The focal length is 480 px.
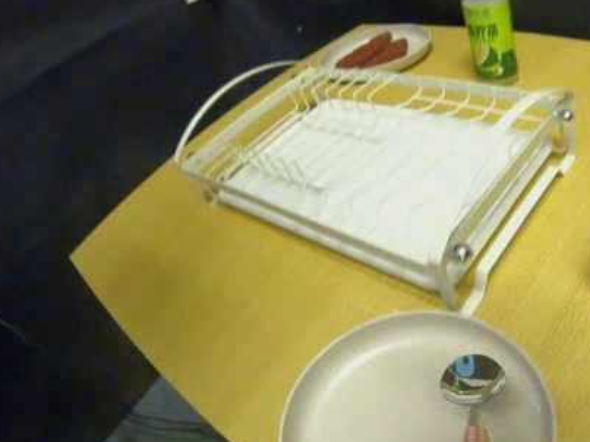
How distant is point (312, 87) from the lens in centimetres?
69.4

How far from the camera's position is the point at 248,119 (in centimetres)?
63.7

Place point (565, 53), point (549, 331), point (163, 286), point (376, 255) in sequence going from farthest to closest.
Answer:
point (565, 53) → point (163, 286) → point (376, 255) → point (549, 331)

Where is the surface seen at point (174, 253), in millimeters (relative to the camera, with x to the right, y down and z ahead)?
(-154, 42, 595)

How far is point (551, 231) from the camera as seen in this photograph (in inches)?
14.89

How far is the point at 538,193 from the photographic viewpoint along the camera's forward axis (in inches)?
15.61

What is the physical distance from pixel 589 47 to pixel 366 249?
572 millimetres

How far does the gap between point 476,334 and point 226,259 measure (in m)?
0.31

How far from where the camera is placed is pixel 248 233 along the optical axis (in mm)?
556

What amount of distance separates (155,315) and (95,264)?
0.22 m

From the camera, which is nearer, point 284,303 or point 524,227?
point 524,227

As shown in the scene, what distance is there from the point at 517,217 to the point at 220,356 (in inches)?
12.20

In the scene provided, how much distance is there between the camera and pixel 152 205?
0.72 meters

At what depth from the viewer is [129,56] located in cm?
104.1

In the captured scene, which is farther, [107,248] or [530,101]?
[107,248]

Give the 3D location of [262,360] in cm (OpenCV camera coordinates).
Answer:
(-3.4, 13.7, 40.9)

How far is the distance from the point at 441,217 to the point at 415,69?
399mm

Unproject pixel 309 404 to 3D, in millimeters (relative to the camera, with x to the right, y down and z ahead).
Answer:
(3, 153, 335)

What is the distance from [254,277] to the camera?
0.50 meters

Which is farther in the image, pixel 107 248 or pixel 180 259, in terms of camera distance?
pixel 107 248

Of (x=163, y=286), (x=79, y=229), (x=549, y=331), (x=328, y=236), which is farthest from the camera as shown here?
(x=79, y=229)

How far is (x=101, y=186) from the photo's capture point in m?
1.10

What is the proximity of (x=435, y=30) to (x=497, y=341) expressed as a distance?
750 millimetres
